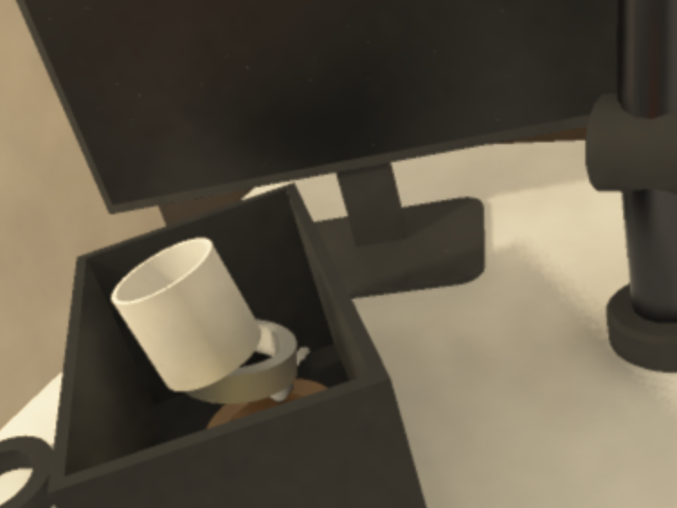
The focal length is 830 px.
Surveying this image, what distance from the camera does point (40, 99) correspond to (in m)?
1.230

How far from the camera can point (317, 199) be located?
108.3 centimetres

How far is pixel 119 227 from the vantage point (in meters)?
1.382

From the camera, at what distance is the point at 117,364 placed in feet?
2.227

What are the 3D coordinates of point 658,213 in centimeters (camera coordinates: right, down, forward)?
(22.1, -2.8, 60.8)

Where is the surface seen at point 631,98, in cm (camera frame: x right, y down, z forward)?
(19.4, -10.4, 58.5)

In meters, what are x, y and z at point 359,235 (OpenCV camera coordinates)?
(0.021, -0.020, 0.919)

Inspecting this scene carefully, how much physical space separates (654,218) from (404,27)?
11.82 inches

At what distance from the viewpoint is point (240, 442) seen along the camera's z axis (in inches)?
17.89

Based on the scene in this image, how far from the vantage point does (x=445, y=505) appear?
59.4 cm

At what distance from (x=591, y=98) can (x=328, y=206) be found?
36.4 cm

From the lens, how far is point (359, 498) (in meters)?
0.491

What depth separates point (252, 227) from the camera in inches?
28.31

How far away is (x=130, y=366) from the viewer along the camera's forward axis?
2.383 ft
